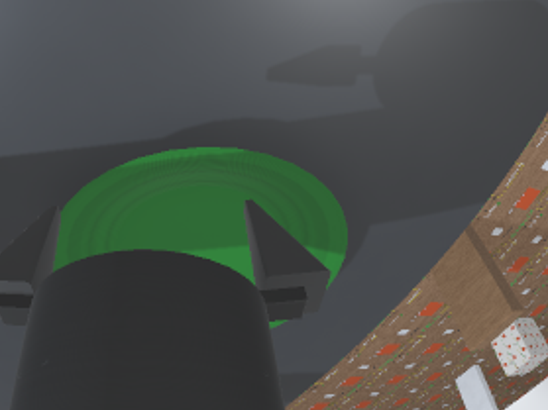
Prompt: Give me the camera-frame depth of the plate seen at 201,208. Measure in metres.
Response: 0.292

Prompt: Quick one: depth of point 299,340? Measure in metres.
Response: 0.443

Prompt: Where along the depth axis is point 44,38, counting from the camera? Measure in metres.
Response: 0.198

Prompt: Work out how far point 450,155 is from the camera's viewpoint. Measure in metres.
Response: 0.315

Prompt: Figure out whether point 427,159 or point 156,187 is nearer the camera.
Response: point 156,187

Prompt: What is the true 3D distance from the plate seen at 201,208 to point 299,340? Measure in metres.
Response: 0.214

